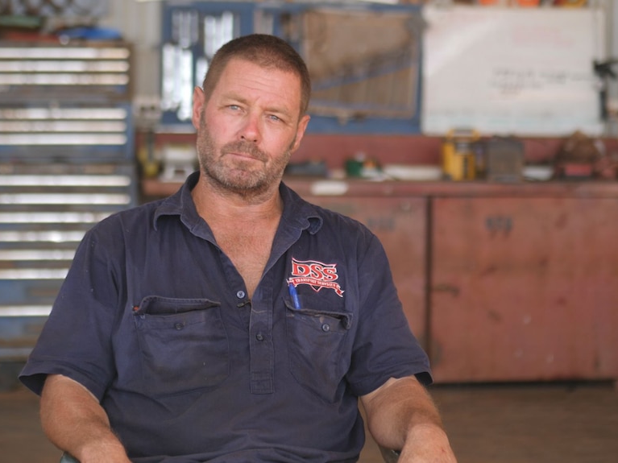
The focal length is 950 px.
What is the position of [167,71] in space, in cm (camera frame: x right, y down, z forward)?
(-78, -88, 523)

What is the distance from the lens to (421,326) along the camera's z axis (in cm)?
475

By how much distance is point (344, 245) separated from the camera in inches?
85.8

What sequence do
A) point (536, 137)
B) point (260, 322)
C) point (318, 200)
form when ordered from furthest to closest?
point (536, 137) > point (318, 200) > point (260, 322)

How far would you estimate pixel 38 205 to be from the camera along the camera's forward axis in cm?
467

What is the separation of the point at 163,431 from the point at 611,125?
4277 mm

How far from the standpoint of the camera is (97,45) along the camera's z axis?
4.79m

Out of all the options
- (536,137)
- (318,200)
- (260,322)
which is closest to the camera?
(260,322)

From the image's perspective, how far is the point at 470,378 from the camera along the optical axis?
4.76 meters

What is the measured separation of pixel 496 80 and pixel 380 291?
361 centimetres

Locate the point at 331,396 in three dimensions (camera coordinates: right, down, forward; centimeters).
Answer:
(5, 35, 204)

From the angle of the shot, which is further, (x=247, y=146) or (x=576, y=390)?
(x=576, y=390)

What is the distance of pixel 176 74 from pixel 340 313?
3.43 meters

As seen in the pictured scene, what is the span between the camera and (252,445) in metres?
1.92

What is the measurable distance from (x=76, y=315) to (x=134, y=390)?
0.66 ft

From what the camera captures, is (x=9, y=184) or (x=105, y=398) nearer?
(x=105, y=398)

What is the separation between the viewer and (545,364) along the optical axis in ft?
15.7

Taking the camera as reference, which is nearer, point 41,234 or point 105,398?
point 105,398

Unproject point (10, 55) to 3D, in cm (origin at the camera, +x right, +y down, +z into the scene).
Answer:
(-148, -87, 473)

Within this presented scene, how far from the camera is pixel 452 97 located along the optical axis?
545 cm

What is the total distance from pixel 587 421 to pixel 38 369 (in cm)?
308

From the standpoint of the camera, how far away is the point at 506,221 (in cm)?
471

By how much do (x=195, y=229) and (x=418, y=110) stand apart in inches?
139
